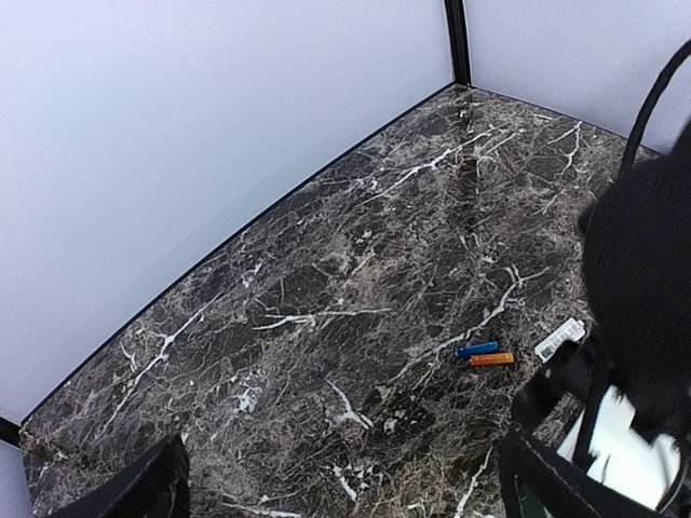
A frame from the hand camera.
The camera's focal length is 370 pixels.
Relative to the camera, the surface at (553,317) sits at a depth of 35 centimetres.
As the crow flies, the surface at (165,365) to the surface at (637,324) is 49 centimetres.
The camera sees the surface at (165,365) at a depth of 44 centimetres.
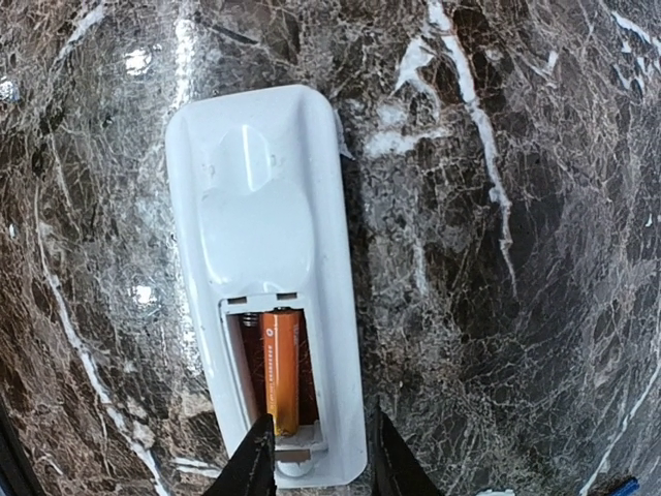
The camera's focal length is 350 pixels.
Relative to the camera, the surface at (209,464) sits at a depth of 13 centimetres.
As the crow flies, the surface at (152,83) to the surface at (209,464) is 15 centimetres.
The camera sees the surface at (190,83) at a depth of 10 centimetres.
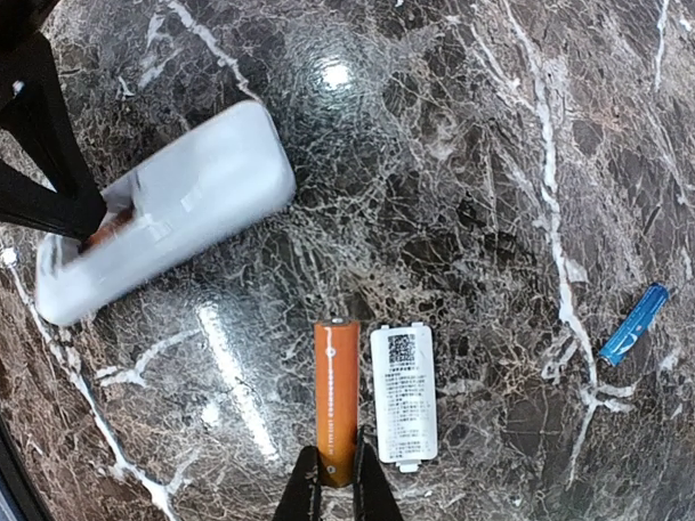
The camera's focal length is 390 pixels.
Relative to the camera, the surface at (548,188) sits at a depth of 15 centimetres.
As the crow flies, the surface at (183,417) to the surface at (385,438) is 9 centimetres.
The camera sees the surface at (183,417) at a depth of 16 centimetres.
